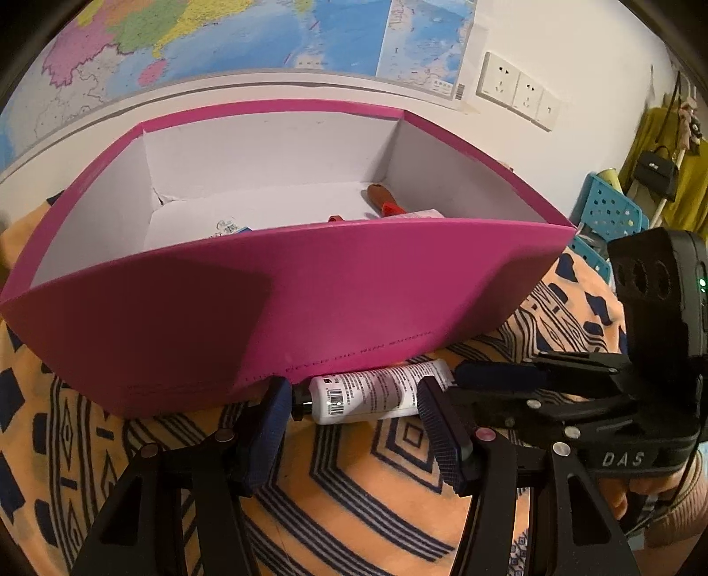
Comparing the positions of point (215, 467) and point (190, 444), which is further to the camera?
point (190, 444)

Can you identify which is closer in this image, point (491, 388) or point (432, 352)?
point (491, 388)

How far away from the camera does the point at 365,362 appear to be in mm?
146

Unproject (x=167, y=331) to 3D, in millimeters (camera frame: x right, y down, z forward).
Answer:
(-60, 6, 72)

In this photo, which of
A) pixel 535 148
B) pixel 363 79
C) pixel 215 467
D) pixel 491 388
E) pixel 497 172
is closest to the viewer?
pixel 215 467

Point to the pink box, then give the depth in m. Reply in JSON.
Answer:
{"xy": [309, 301], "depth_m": 0.088}

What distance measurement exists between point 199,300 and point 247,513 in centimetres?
10.3

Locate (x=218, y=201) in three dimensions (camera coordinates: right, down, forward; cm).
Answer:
(-14.4, -11.7, 24.5)

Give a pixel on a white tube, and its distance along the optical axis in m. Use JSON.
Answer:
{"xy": [376, 391], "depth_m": 0.130}

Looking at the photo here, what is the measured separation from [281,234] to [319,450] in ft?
0.357

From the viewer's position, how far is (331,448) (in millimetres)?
127

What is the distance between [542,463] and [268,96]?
37.8 cm

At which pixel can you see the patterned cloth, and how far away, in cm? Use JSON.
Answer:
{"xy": [354, 487], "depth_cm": 11.5}

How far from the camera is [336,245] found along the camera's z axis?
0.240 ft

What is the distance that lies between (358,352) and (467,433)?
0.069 meters

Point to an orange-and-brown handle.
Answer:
[380,199]

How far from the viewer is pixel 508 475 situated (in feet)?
0.182

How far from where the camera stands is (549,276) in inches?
10.76

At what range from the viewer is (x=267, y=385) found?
12.7cm

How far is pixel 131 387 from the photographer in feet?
0.283

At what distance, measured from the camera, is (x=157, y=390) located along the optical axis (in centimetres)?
9.5
